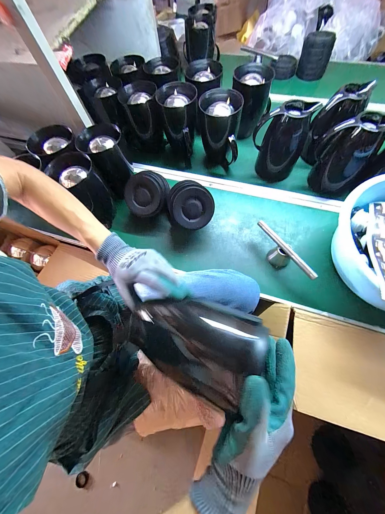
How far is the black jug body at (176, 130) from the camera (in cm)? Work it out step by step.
Opposite edges: (185, 82), (185, 167)
Actual size ≈ 31.1 cm
Apparent size = 167 − 82 = 85 px
Focal length ≈ 190 px
Distance from the camera = focal length × actual size ÷ apparent size = 190 × 31.1 ÷ 85 = 69.5 cm
